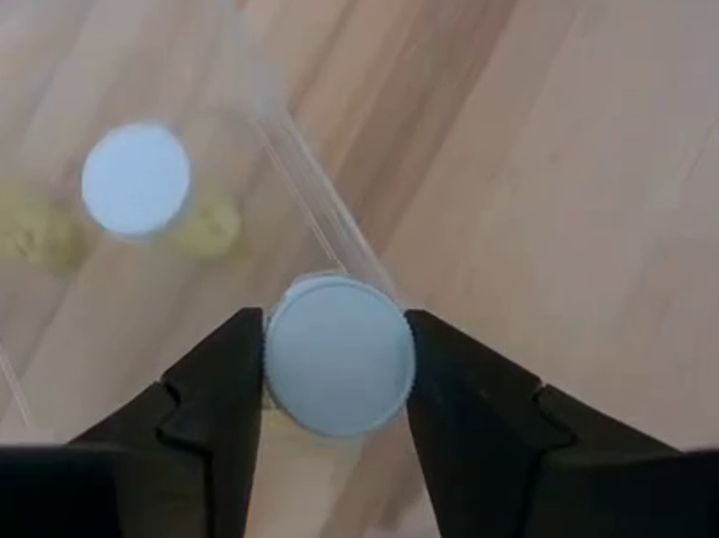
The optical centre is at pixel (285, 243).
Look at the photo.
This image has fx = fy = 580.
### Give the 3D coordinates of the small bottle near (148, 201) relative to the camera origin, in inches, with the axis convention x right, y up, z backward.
(-1.2, 0.4, -4.9)

